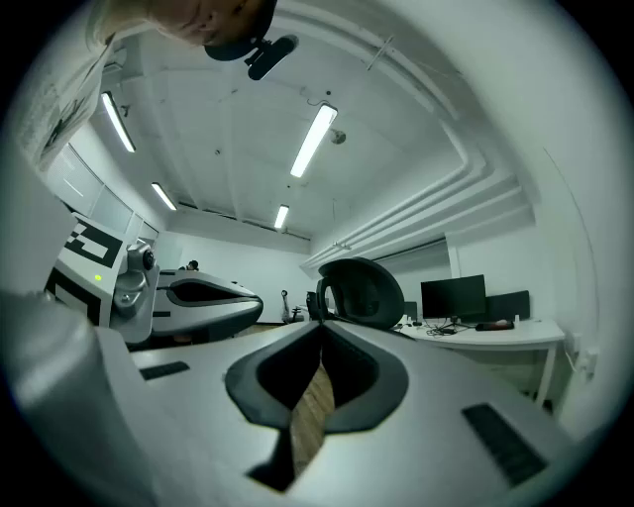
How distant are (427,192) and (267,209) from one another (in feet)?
12.71

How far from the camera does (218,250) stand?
162.63 inches

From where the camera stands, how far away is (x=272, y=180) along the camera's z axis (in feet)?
9.75

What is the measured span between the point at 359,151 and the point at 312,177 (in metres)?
1.05

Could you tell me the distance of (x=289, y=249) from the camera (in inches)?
201.93

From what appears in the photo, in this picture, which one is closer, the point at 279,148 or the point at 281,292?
the point at 279,148

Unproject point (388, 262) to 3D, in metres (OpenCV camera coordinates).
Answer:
(1.167, 0.199, 2.450)

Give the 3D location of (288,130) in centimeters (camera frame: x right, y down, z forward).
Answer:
(-48.9, -184.0, 188.4)

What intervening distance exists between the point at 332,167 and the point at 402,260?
6.562 ft

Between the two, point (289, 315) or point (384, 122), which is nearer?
point (384, 122)

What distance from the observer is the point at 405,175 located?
1963 mm

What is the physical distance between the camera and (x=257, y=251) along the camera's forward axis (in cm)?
463.8

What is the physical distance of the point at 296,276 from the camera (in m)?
4.92

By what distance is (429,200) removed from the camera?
1.31m

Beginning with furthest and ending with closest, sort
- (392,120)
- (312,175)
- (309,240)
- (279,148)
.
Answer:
(309,240) → (312,175) → (279,148) → (392,120)

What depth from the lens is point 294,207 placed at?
381.8 cm

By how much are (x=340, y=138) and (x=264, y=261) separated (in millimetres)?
4080
